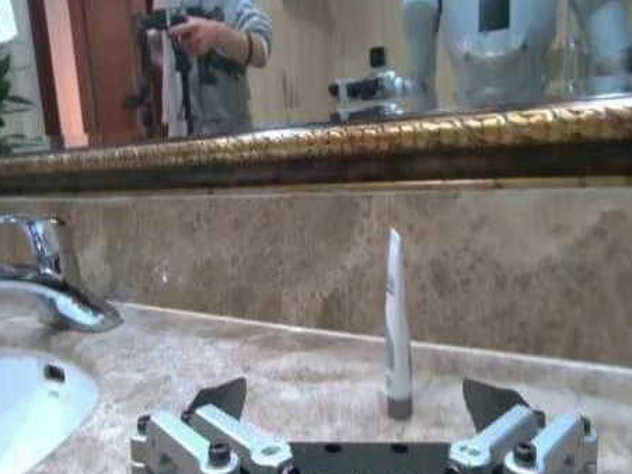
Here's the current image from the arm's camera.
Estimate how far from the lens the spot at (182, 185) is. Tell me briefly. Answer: Close to 612mm.
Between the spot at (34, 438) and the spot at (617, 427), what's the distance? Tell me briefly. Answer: Best guess: 484mm.
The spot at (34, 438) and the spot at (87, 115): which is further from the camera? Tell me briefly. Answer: The spot at (87, 115) is the farther one.
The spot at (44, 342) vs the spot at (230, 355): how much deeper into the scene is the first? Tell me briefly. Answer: Approximately 96mm.
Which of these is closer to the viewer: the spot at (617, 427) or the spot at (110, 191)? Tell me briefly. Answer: The closer one is the spot at (617, 427).
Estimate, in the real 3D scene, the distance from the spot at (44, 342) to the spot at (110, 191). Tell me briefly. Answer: Looks like 181mm.
